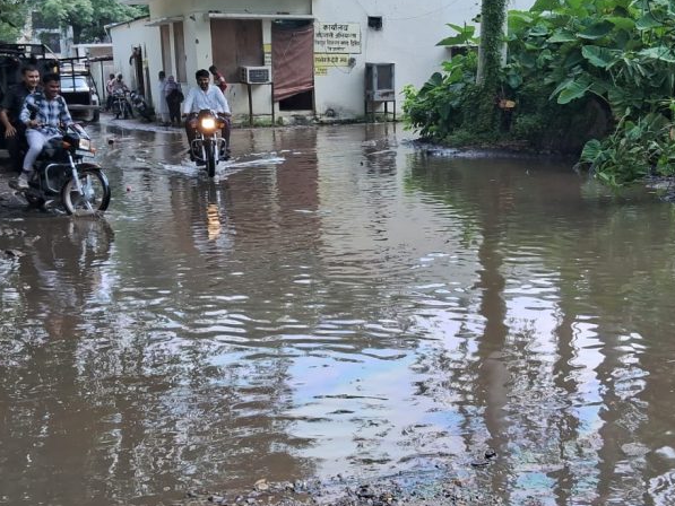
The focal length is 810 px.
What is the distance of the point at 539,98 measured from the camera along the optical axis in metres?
14.3

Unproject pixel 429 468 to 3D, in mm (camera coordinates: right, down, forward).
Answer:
(381, 897, 3374)

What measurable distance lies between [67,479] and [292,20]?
21317mm

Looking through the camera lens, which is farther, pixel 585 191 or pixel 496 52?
pixel 496 52

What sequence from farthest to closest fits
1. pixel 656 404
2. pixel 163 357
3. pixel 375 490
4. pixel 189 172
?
pixel 189 172 → pixel 163 357 → pixel 656 404 → pixel 375 490

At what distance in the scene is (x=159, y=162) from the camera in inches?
587

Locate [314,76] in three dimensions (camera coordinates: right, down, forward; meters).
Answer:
(-0.66, -5.21, 23.96)

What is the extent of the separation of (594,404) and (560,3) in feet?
44.1

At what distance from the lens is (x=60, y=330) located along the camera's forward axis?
17.4 ft

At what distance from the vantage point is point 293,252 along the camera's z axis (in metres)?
7.32

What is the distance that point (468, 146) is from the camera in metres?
15.2

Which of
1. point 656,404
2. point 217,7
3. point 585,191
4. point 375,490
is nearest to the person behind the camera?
point 375,490

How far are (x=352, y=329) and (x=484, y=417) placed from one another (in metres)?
1.50

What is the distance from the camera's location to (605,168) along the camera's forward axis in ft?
31.4

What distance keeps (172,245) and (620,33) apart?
27.9 ft

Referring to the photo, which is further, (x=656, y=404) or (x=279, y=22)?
(x=279, y=22)

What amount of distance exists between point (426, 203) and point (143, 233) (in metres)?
3.35

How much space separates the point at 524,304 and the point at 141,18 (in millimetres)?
25207

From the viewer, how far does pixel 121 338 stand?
16.8ft

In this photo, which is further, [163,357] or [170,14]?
[170,14]

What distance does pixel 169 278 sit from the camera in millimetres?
6513

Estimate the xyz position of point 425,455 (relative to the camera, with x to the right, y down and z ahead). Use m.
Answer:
(0.38, 0.87, 3.49)

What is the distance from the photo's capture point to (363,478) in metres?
3.31
